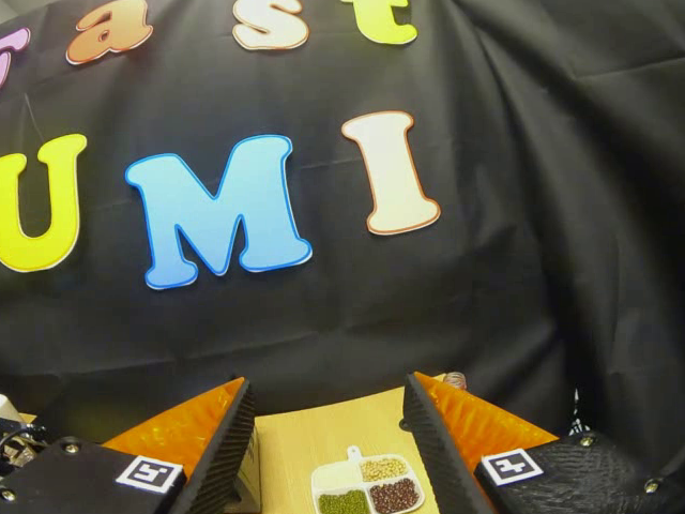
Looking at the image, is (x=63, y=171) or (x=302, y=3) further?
(x=302, y=3)

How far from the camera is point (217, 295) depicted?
2.030 feet

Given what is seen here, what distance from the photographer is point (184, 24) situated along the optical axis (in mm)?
568

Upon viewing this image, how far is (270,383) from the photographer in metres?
0.636

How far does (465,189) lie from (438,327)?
1.176 feet

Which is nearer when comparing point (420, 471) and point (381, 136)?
point (420, 471)

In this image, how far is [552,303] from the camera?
0.704m

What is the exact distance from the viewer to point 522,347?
709 millimetres

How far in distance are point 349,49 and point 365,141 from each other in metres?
0.292

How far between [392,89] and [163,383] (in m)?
0.897

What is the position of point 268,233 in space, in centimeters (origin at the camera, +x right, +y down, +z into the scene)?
(-14.2, -4.9, 64.3)

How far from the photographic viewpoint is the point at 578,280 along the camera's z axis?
0.624 m

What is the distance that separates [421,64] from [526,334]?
2.629 feet

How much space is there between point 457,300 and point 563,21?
0.804m

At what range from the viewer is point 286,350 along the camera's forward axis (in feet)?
2.123

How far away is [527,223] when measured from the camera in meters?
0.735

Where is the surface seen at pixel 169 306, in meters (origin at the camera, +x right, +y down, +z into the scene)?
(-0.331, 0.114, 0.596)

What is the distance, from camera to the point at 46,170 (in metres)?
0.503

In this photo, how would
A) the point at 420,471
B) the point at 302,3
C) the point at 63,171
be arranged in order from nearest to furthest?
the point at 420,471 → the point at 63,171 → the point at 302,3

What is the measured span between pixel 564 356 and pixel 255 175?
34.05 inches

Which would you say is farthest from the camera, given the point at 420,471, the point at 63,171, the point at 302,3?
the point at 302,3

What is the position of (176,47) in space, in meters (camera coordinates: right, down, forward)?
(-0.370, -0.534, 0.568)
